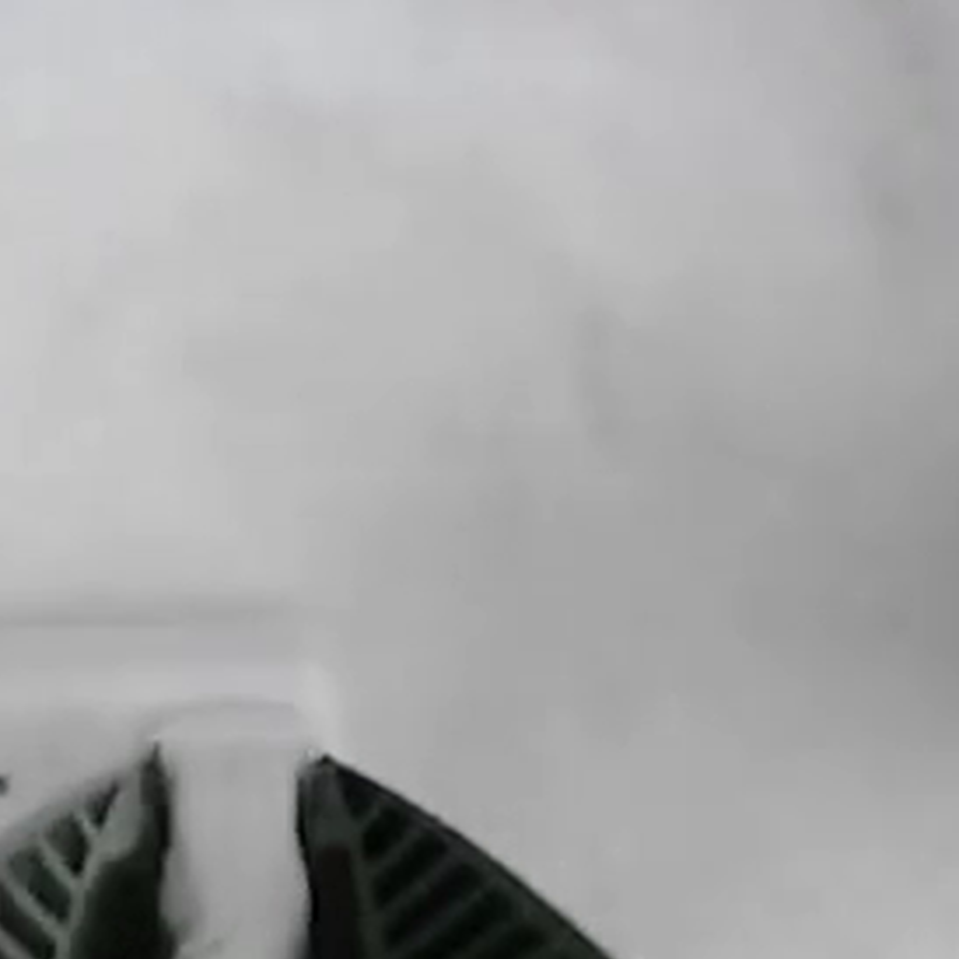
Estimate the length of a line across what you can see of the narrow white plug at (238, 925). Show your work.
Real span: about 1.0 cm
Edge pixels: (169, 925), (306, 925)
Span in pixels = 306 - 169 = 137 px
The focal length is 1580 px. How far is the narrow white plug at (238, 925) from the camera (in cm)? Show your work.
Distance = focal length * real span / span in pixels = 1580 * 1.0 / 137 = 11.5 cm
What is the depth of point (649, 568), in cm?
14.9
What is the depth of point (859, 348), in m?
0.146
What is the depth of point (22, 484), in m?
0.145
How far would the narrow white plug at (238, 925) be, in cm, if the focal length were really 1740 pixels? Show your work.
Distance = focal length * real span / span in pixels = 1740 * 1.0 / 137 = 12.7 cm
